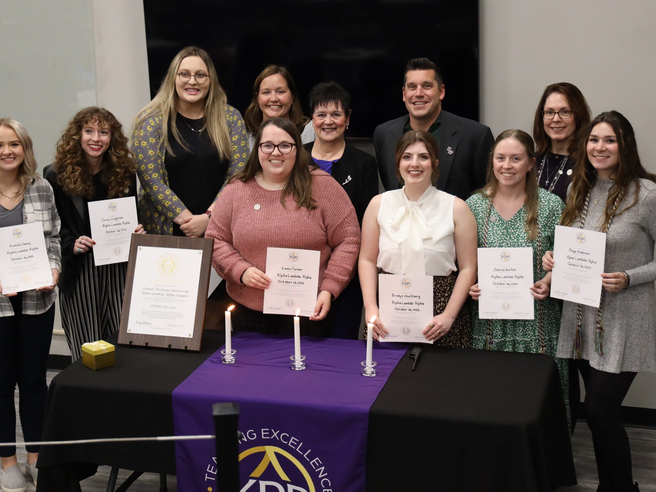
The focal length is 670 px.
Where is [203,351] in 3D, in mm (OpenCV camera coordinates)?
(-455, 385, 2448)

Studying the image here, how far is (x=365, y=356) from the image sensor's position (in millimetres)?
2374

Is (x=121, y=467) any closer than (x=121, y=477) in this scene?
Yes

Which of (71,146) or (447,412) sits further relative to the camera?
(71,146)

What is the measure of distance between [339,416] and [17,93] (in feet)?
11.0

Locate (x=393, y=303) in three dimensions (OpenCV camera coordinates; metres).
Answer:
(0.23, 0.20, 2.38)

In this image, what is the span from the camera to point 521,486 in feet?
6.14

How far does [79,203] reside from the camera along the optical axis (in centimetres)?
299

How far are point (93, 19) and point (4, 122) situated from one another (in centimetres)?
155

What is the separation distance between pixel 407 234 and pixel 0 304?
172 cm

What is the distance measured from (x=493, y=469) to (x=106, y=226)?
6.29 ft

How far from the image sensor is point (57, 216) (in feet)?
9.68

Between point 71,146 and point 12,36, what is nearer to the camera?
point 71,146

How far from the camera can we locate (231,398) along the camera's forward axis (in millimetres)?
2059

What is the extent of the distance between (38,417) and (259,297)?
1287mm

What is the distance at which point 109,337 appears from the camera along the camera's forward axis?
262cm

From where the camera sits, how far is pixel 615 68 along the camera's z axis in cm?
337

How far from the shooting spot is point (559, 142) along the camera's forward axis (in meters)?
3.00

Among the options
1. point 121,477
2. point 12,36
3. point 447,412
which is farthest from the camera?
point 12,36

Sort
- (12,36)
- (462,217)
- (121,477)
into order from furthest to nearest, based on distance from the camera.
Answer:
(12,36)
(121,477)
(462,217)

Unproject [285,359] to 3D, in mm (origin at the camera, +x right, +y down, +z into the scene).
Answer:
(-147, 395, 2345)

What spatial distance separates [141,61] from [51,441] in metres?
2.60

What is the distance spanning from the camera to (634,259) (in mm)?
2521
